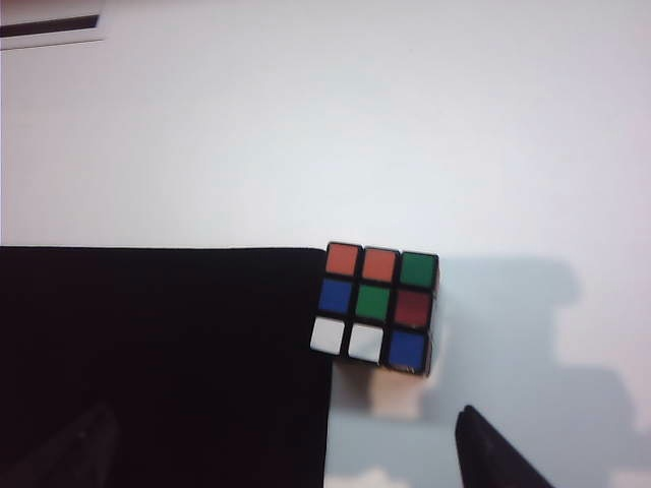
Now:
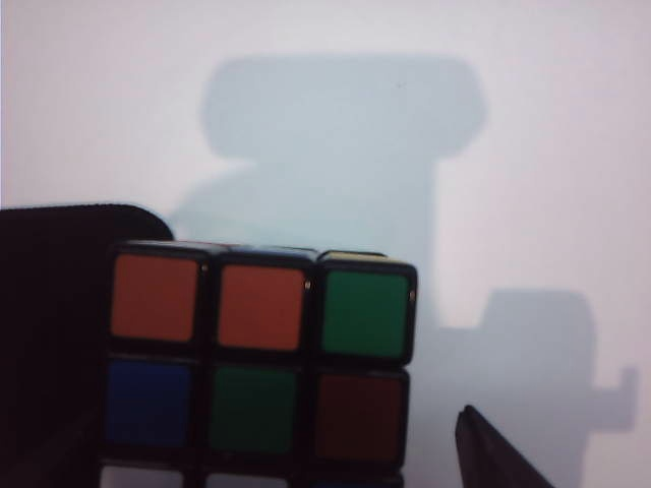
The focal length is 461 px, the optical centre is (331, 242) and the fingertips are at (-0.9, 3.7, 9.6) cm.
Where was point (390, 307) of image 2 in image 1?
[426, 268]
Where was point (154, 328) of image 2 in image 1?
[340, 270]
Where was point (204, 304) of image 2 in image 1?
[359, 262]
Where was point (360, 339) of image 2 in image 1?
[414, 279]
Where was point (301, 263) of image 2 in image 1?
[394, 250]
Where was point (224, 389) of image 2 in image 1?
[362, 293]
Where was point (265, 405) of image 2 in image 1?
[377, 300]
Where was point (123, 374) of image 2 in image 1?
[328, 285]
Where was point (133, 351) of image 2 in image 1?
[332, 277]
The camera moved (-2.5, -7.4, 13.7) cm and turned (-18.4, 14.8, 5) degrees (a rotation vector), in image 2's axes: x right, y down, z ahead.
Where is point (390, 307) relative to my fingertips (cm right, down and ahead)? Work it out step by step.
Same point in image 1: (426, 268)
Lens distortion: small
Without the rotation = (426, 268) rotated by (18.4, -14.8, -5) degrees = (301, 114)
Shift in y = 114 - 307 = -193 px
Pixels from centre = 114 - 242 = -128 px
Depth = (focal length * move down - pixels from centre * move ahead) / shift = (461 * (-7.4) - (-128) * 13.7) / (-193) = (-3411.4 - (-1753.6)) / (-193) = -1657.8 / (-193) = 8.6 cm
Right of the camera = (x - centre x) * depth / focal length = (390 - 331) * 8.6 / 461 = 1.1 cm
Down from the camera = (y - centre y) * depth / focal length = (307 - 242) * 8.6 / 461 = 1.2 cm
From the fingertips = (right, down, depth) - fingertips = (1.1, 1.2, 8.6) - (-0.9, 3.7, 9.6) = (2.0, -2.5, -1.0) cm
Would closing now pinch that exact spot? no
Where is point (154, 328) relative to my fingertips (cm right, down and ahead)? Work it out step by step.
Same point in image 1: (340, 270)
Lens distortion: small
Without the rotation = (340, 270) rotated by (18.4, -14.8, -5) degrees = (212, 122)
Shift in y = 122 - 328 = -206 px
Pixels from centre = 122 - 242 = -120 px
Depth = (focal length * move down - pixels from centre * move ahead) / shift = (461 * (-7.4) - (-120) * 13.7) / (-206) = (-3411.4 - (-1644)) / (-206) = -1767.4 / (-206) = 8.6 cm
Right of the camera = (x - centre x) * depth / focal length = (154 - 331) * 8.6 / 461 = -3.3 cm
Down from the camera = (y - centre y) * depth / focal length = (328 - 242) * 8.6 / 461 = 1.6 cm
From the fingertips = (right, down, depth) - fingertips = (-3.3, 1.6, 8.6) - (-0.9, 3.7, 9.6) = (-2.4, -2.1, -1.0) cm
Would closing now pinch that exact spot? no
